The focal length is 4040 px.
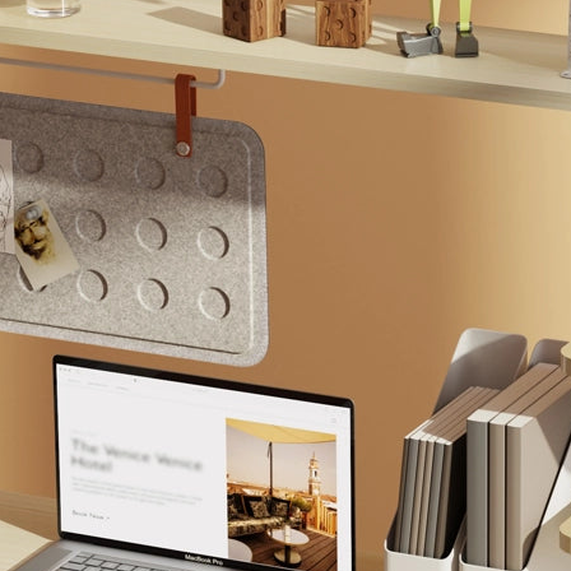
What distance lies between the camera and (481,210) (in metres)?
6.16

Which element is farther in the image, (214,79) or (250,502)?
(214,79)

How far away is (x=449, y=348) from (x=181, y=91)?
5.80 feet

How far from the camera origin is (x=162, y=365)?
6.96m

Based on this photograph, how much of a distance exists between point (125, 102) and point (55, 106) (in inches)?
69.8

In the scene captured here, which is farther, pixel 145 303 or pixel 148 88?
pixel 148 88

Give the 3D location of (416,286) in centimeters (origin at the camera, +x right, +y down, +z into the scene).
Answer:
(20, 0, 629)

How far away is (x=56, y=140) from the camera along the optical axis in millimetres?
4802

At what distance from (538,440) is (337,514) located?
13.7 inches

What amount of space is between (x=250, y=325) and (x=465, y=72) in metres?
0.70

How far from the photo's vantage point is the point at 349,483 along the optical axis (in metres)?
4.46

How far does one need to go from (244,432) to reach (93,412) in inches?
10.0

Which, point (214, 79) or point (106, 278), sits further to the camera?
point (214, 79)

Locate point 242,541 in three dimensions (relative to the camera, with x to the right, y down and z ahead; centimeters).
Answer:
(-5, 29, 461)

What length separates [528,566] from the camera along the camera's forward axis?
4233 millimetres

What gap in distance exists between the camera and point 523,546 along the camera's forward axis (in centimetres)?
423

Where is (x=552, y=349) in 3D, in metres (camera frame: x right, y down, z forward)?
(0.30, 0.07, 4.55)

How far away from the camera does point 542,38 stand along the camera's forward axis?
4.36 metres

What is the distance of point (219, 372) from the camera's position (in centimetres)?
563

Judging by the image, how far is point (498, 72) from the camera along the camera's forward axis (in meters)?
4.17

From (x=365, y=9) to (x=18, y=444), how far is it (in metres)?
2.77
